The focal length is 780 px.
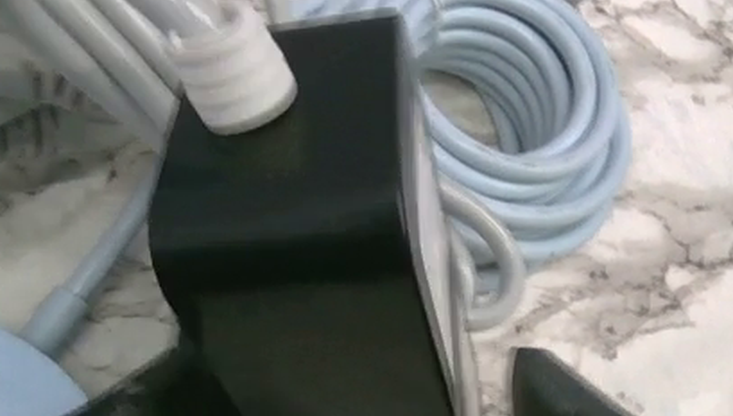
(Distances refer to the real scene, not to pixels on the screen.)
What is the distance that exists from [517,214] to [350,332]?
14.4 cm

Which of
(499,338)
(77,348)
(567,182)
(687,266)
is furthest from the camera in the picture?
(687,266)

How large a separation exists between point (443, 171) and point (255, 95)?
0.14 m

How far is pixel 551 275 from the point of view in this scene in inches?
11.04

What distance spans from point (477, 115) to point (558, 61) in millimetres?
44

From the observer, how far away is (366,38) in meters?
0.10

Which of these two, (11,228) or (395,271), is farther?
(11,228)

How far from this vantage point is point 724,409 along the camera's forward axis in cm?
28.6

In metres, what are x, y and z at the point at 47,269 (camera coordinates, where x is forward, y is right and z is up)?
(0.218, -0.089, -0.017)

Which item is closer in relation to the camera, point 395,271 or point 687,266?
point 395,271

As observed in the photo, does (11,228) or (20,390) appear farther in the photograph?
(11,228)

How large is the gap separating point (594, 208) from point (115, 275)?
0.14 meters

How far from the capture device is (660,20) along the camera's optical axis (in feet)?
1.18

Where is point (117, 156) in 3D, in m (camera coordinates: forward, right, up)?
(0.238, -0.075, 0.015)

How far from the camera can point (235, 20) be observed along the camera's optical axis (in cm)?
9.2

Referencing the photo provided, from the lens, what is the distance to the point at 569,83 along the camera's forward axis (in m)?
0.26

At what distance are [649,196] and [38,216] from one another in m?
0.23

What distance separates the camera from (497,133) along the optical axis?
29.3 cm

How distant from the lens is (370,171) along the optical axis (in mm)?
86

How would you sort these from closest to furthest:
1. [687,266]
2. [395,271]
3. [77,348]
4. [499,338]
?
[395,271] → [77,348] → [499,338] → [687,266]

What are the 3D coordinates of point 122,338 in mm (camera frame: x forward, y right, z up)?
(218, -68, -37)

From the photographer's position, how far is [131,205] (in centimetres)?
23.0

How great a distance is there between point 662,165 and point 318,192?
0.891ft
